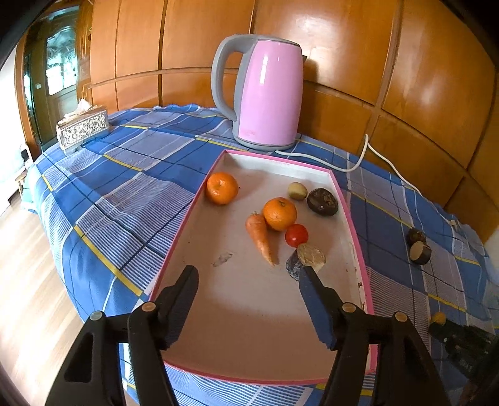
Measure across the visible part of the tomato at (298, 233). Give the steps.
Real size: about 2.6 cm
Edge pixels: (285, 240), (306, 229)
Size in the image = sqrt((306 - 285)^2 + (240 - 229)^2) = 24 px
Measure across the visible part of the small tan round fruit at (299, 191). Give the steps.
Real size: about 2.9 cm
Edge pixels: (288, 187), (306, 195)
Size in the image = sqrt((306 - 288)^2 + (195 - 187)^2) = 20 px
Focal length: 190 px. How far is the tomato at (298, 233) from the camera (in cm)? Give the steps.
Depth = focal length * real size / size in the image = 190 * 2.6 / 24 = 20.6 cm
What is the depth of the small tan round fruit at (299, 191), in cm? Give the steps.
Depth = focal length * real size / size in the image = 190 * 2.9 / 20 = 27.6 cm
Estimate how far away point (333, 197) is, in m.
0.26
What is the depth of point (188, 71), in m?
0.51
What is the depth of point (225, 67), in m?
0.46
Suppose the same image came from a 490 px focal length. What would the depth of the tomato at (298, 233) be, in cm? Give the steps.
Depth = focal length * real size / size in the image = 490 * 2.6 / 24 = 53.1 cm
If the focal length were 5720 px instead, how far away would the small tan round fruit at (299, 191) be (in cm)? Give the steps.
Depth = focal length * real size / size in the image = 5720 * 2.9 / 20 = 829.4 cm
